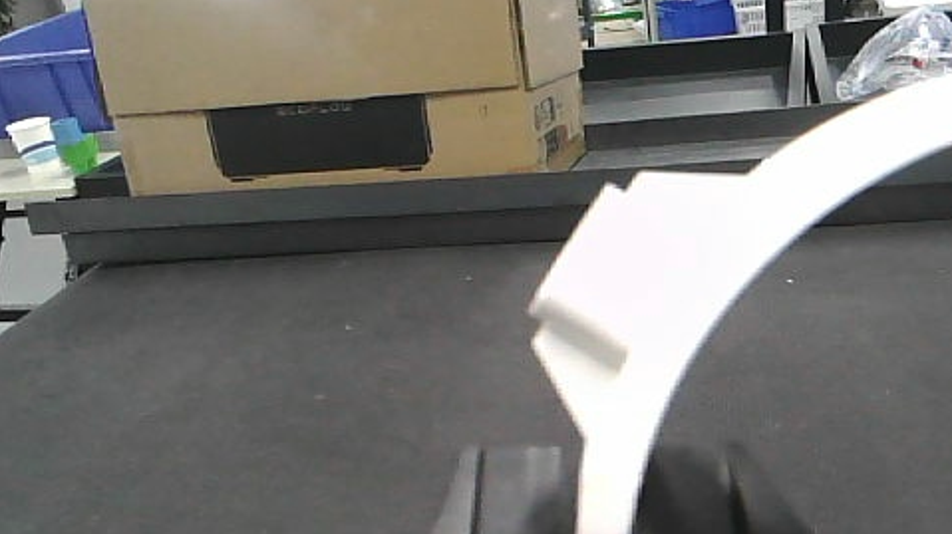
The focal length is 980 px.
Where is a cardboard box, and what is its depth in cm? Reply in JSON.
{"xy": [376, 70], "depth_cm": 98.2}
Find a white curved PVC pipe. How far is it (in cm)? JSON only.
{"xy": [664, 253], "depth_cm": 10.6}
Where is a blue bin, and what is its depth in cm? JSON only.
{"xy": [36, 70], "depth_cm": 166.3}
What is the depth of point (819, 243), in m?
0.914
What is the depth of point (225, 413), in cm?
78.4
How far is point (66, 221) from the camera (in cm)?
107.9
